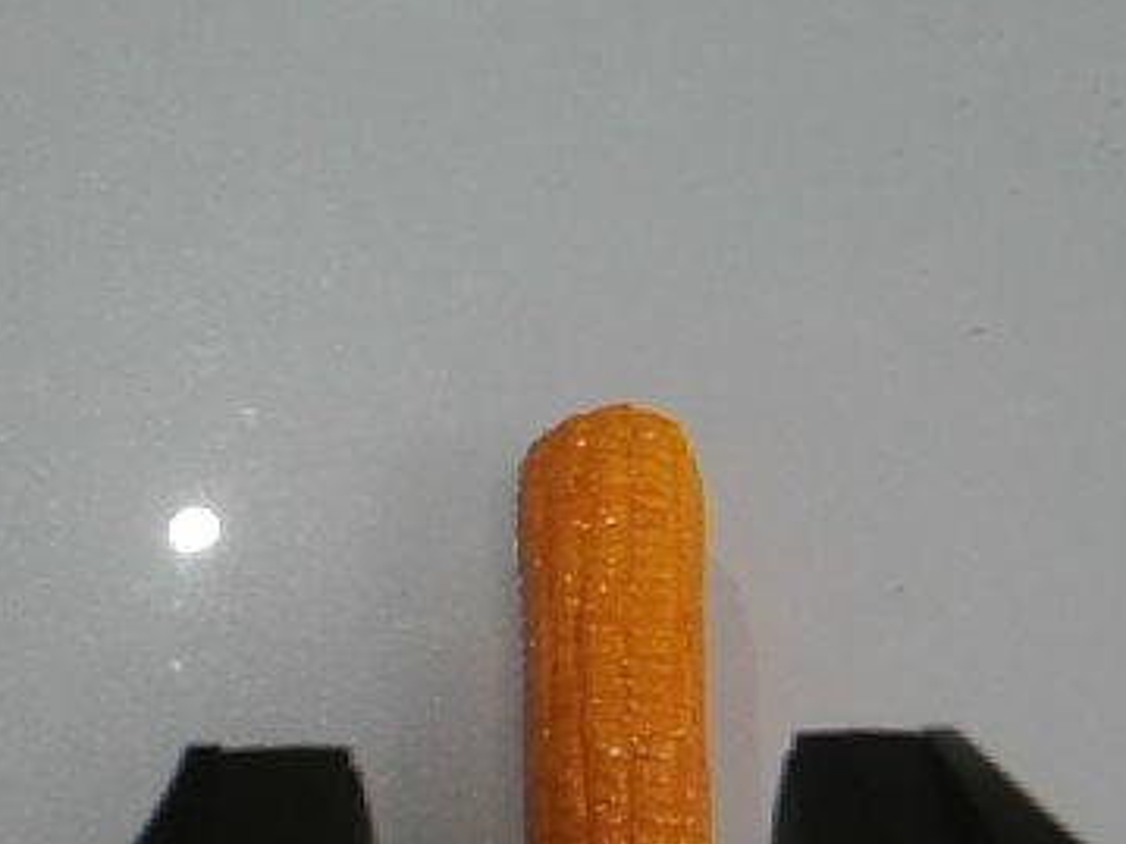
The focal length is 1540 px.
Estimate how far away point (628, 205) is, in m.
0.45
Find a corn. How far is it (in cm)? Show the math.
Location: (610, 503)
Endpoints: (529, 718), (704, 715)
Size in the image = sqrt((704 - 529)^2 + (718 - 715)^2) = 175 px
Physical size: about 3.7 cm
Distance from the camera = focal length * physical size / size in the image = 1540 * 3.7 / 175 = 32.6 cm
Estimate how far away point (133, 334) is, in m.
0.43
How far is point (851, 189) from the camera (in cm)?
45.3
